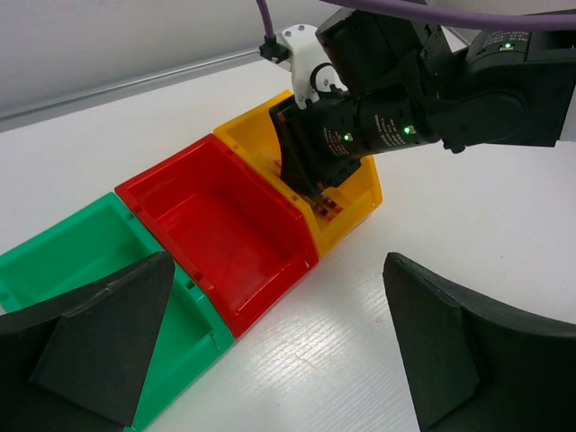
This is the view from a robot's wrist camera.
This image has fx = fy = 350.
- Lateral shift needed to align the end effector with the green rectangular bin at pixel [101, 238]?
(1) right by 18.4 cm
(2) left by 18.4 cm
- (2)
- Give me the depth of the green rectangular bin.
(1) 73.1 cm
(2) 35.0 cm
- (2)
